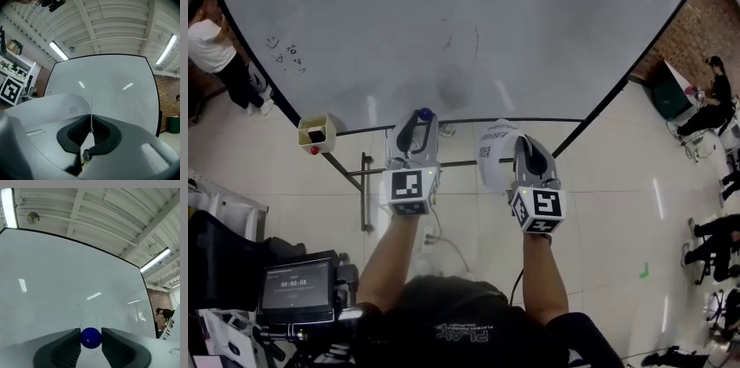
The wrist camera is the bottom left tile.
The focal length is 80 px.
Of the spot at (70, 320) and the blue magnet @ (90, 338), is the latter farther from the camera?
No
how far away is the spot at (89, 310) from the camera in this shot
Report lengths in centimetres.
Around 32.8 cm.
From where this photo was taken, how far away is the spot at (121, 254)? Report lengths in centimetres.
Maybe 216.5 cm.
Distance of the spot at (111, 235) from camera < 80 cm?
No
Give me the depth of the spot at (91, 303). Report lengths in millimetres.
348 mm, roughly.
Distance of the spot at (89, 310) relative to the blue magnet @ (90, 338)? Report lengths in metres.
Straight line: 0.254 m.
